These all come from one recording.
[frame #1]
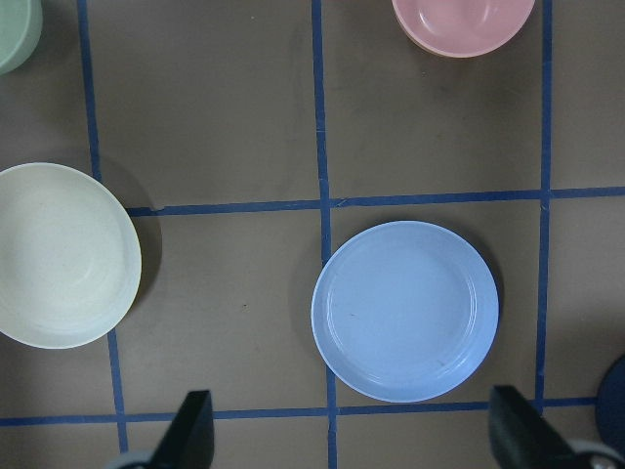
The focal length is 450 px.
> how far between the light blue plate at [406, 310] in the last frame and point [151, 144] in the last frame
328 mm.
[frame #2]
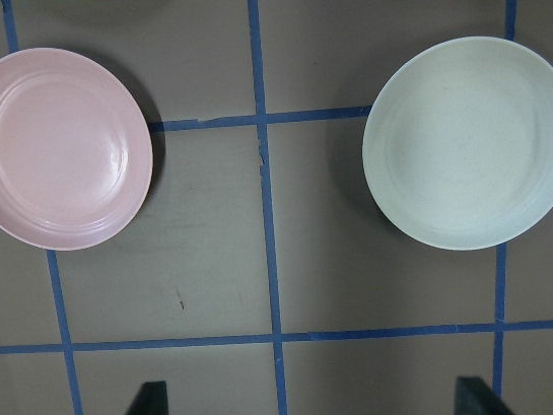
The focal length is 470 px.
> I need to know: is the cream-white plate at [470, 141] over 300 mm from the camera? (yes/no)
Yes.
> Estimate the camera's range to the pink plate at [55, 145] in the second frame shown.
482 mm.
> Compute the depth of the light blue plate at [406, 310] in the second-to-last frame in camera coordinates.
499 mm.
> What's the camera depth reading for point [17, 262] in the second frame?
513 mm.
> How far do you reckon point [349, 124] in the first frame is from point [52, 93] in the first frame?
313 mm.
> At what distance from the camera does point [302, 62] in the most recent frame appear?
460 mm.
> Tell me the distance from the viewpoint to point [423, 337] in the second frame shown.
509 mm.
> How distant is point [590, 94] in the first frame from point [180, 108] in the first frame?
427 mm.
